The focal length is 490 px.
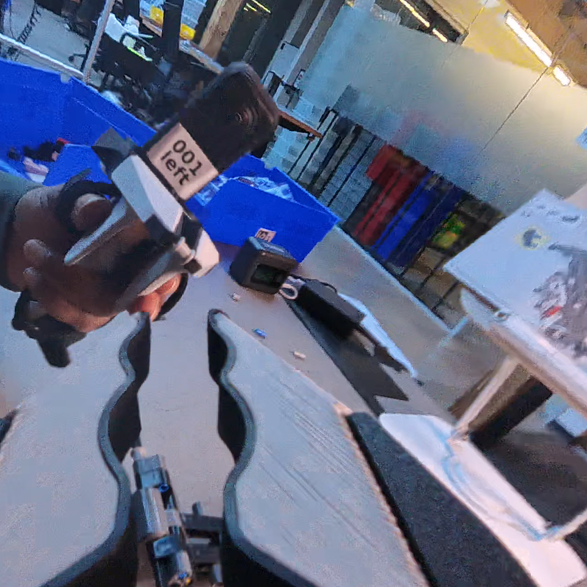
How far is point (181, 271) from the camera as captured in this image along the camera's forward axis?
19.5 cm

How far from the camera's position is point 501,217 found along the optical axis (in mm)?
4812

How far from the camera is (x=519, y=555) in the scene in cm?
51.1

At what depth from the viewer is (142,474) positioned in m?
0.20

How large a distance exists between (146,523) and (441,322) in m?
4.71

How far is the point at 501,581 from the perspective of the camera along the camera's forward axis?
0.227 ft

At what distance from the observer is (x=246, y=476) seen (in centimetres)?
7.9

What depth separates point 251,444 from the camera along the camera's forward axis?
0.09 meters

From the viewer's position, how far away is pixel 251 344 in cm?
11.8

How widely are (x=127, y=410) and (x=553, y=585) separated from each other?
21.98 inches

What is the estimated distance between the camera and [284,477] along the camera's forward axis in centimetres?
8.0

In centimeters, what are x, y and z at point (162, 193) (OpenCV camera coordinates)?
(-5.7, -4.1, 20.8)

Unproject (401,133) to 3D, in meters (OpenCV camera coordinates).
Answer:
(0.934, -1.490, 5.500)

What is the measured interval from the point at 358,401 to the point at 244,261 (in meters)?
0.24

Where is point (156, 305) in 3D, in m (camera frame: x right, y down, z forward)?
(-0.074, 0.007, 0.252)
